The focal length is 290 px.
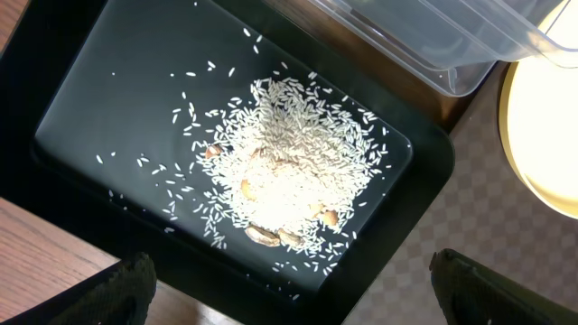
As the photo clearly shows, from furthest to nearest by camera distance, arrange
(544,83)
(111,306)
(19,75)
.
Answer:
(544,83) > (19,75) > (111,306)

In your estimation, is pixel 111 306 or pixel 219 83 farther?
pixel 219 83

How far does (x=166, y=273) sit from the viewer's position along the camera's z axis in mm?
198

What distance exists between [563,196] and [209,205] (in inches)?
11.55

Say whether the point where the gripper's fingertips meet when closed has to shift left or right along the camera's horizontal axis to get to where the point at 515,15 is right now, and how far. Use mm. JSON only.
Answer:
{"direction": "right", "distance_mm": 96}

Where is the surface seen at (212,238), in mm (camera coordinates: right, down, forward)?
(-62, 60, 232)

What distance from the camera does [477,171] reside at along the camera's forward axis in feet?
0.781

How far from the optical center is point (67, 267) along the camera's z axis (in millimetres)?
231

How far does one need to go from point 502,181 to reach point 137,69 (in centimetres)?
29.8

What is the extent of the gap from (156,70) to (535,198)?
31.9 cm

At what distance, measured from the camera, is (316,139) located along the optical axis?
0.725ft

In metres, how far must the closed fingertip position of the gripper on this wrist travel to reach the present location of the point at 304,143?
0.135

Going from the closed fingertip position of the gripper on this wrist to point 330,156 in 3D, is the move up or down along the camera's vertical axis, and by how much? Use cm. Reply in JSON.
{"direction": "up", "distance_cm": 3.9}

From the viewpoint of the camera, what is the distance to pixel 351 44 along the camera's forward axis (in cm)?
21.6

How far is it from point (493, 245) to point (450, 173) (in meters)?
0.110

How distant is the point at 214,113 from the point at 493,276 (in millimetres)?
189

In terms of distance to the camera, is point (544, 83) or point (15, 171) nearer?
point (15, 171)

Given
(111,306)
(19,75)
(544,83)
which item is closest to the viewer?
(111,306)

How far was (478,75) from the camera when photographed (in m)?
0.217

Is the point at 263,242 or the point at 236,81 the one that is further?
the point at 263,242

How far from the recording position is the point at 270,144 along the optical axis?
219 millimetres

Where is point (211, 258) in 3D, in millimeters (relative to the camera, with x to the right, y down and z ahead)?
(-64, 76, 234)

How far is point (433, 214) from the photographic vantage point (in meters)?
0.242

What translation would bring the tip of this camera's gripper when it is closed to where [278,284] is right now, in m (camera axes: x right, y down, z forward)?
(-0.010, 0.067, 0.148)

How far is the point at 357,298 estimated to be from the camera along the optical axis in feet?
0.691

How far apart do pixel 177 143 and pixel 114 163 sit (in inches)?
1.96

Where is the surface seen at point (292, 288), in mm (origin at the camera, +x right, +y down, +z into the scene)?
(1, 105, 244)
